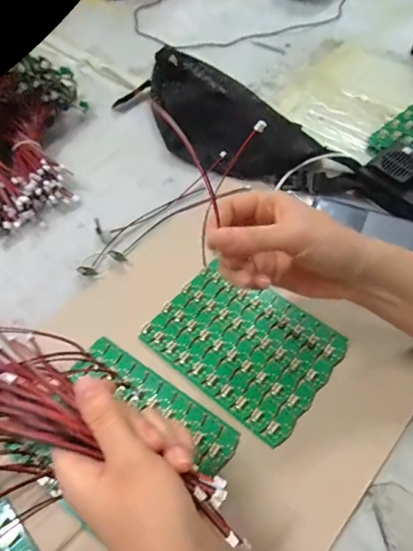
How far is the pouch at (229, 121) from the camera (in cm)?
57.0
